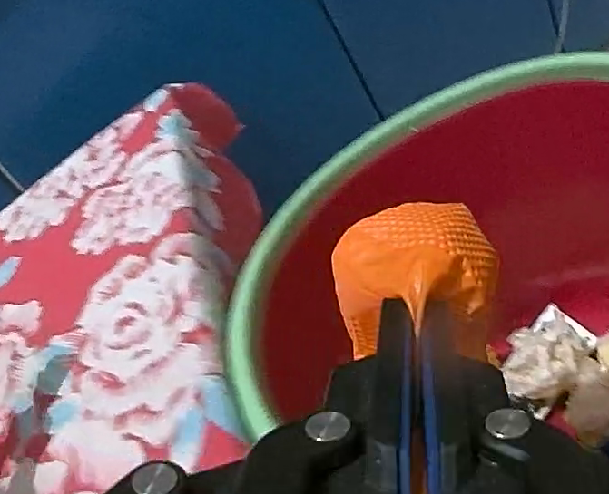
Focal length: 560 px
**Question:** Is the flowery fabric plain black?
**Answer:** No, it's red with pale flowers.

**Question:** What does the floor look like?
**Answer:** Dark blue, with thin lines like tile joints.

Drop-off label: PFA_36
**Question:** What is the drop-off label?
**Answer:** PFA_36

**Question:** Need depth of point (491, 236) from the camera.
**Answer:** 14 inches or so.

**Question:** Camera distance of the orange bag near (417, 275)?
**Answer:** 5 inches from the camera.

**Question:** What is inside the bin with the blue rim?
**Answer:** The rim is green, not blue; there's crumpled waste inside.

